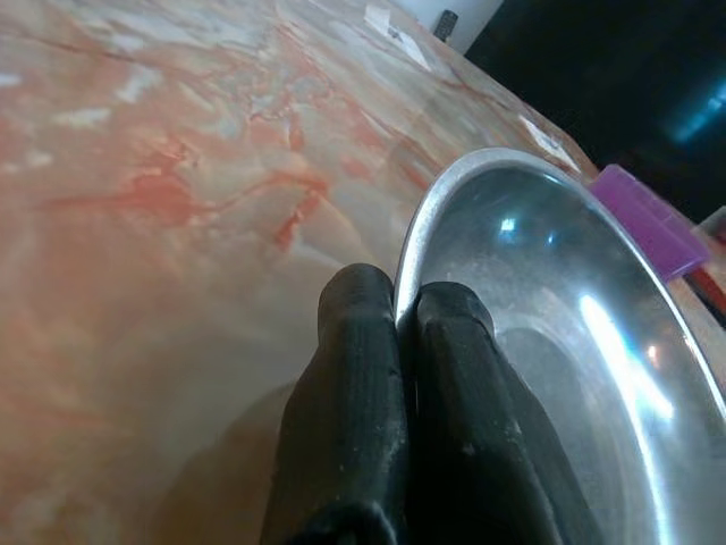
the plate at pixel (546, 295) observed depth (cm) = 20
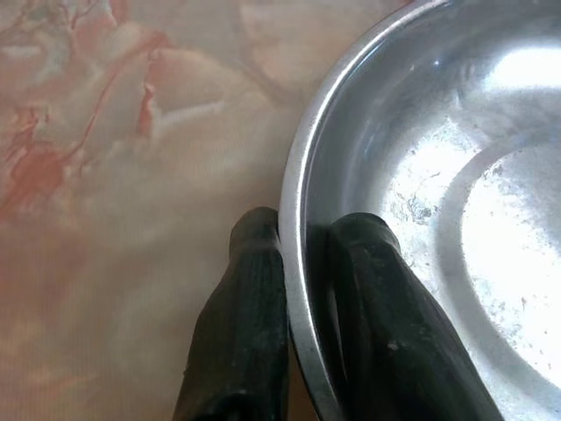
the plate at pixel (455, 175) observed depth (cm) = 12
